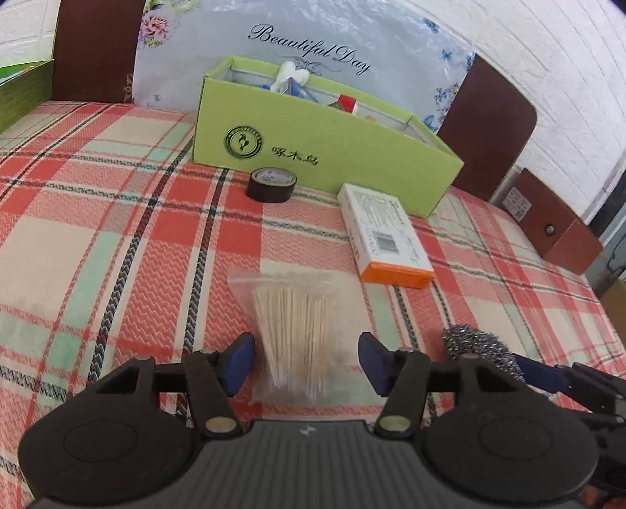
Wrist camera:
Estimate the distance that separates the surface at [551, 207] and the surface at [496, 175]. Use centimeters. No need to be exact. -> 13 centimeters
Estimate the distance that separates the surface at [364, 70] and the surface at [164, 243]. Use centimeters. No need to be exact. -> 35 centimeters
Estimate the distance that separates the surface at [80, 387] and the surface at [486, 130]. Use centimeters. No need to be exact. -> 62 centimeters
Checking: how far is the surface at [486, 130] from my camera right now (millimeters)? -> 435 millimeters
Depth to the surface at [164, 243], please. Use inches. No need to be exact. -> 7 inches
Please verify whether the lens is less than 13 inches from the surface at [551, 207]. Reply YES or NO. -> NO
